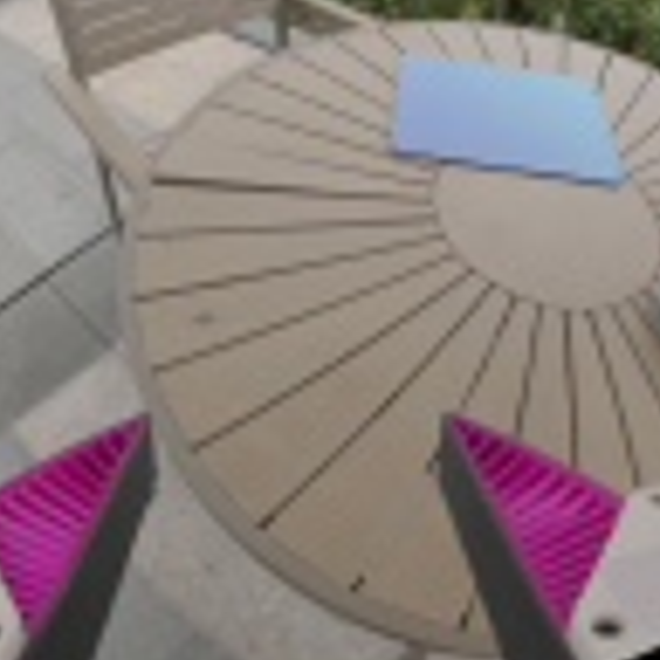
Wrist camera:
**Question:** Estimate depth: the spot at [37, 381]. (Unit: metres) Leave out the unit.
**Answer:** 1.31

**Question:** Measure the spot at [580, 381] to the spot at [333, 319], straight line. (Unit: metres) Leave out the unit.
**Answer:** 0.20

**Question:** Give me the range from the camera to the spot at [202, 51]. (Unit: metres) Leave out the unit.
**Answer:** 2.16

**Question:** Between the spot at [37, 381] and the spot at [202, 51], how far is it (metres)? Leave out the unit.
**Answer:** 1.51

